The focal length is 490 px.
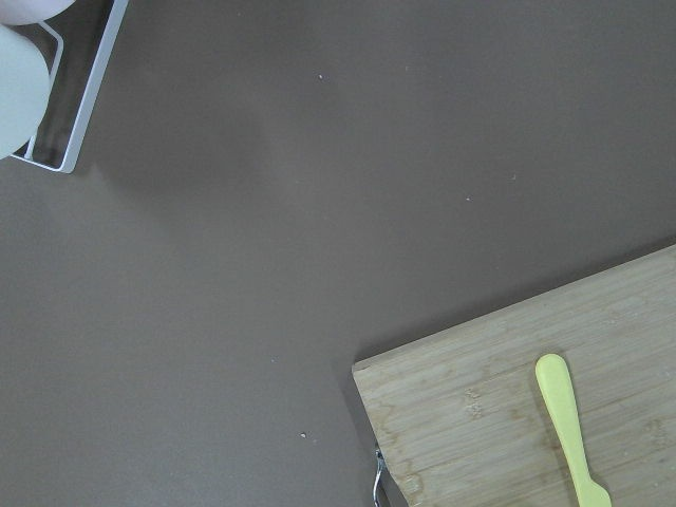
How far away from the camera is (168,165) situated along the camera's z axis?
34.2 centimetres

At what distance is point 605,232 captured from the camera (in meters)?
0.35

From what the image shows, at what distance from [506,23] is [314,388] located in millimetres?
288

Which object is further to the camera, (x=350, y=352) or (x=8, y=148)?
(x=350, y=352)

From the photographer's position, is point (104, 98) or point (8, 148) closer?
point (8, 148)

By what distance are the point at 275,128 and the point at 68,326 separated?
203mm

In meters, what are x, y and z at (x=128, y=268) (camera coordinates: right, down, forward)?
(-0.148, 0.009, 0.347)

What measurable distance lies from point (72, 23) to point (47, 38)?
19 millimetres

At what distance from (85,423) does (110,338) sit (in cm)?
6.5

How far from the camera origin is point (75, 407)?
0.35m

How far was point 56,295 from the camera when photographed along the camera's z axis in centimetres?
34.8

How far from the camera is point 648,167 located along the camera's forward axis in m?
0.34

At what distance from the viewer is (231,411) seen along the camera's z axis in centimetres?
35.4

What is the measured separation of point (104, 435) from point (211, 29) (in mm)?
298

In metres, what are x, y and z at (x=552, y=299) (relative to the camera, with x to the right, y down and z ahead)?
(0.146, 0.029, 0.335)

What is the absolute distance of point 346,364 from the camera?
35.2 cm

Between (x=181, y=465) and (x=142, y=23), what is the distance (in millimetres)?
312

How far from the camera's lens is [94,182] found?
0.34 m

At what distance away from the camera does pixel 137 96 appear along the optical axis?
1.111 feet

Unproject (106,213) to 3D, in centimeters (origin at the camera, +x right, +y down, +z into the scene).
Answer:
(-16.3, -3.0, 34.4)
